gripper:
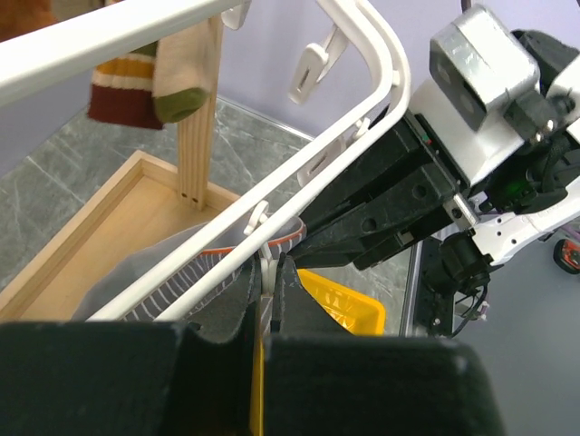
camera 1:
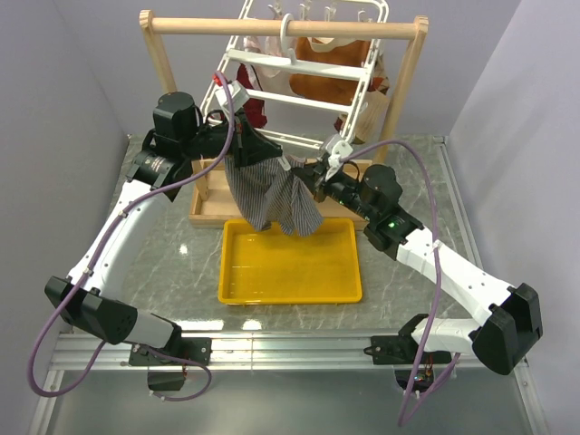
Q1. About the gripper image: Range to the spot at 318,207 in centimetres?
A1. The scene depth at the spot at 318,207 is 21.0 centimetres.

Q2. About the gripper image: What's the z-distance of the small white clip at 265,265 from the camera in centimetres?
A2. The estimated depth of the small white clip at 265,265 from the camera is 13.1 centimetres.

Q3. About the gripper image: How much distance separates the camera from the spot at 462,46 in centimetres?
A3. The spot at 462,46 lies at roughly 14.6 centimetres from the camera.

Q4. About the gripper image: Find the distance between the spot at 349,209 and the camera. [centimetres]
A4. From the lens, the spot at 349,209 is about 20.9 centimetres away.

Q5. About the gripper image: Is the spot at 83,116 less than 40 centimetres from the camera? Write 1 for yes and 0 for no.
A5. 0

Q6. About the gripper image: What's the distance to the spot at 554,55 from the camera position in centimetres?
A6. The camera sees the spot at 554,55 at a depth of 19.8 centimetres.

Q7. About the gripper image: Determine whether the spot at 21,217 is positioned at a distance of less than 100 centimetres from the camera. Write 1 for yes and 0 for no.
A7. 1

